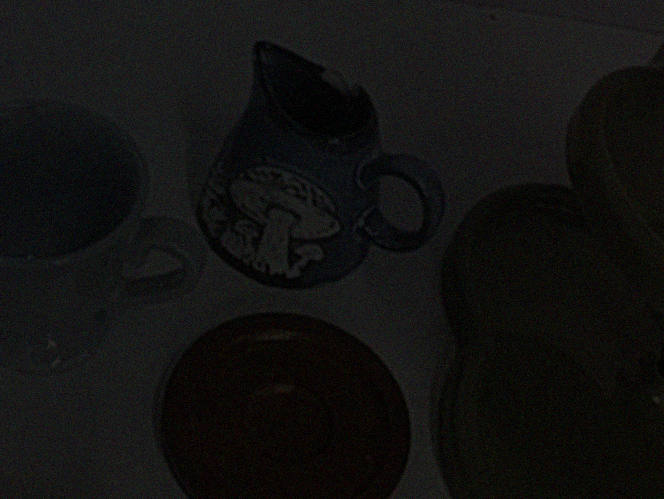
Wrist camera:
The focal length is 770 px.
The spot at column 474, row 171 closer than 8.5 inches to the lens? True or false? False.
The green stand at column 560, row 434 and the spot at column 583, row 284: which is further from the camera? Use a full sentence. Between the green stand at column 560, row 434 and the spot at column 583, row 284, the greater distance from the camera belongs to the spot at column 583, row 284.
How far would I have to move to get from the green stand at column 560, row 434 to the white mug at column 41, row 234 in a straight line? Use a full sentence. The direct distance between the green stand at column 560, row 434 and the white mug at column 41, row 234 works out to 10.4 inches.
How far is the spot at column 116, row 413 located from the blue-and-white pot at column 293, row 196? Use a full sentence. As the crow flies, the spot at column 116, row 413 to the blue-and-white pot at column 293, row 196 is 5.0 inches.
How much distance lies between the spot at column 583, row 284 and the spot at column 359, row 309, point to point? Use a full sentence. In the real scene, the spot at column 583, row 284 and the spot at column 359, row 309 are separated by 5.5 inches, point to point.
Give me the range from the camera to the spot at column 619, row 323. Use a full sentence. The picture puts the spot at column 619, row 323 at a depth of 16.8 inches.
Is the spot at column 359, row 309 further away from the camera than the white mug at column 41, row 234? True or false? True.
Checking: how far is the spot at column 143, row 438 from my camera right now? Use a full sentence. The range from the camera to the spot at column 143, row 438 is 12.6 inches.
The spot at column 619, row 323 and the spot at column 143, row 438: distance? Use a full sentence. The direct distance between the spot at column 619, row 323 and the spot at column 143, row 438 works out to 10.6 inches.
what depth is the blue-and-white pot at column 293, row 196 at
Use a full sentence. The camera is separated from the blue-and-white pot at column 293, row 196 by 14.0 inches.
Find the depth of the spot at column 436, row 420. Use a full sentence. The z-distance from the camera to the spot at column 436, row 420 is 14.2 inches.
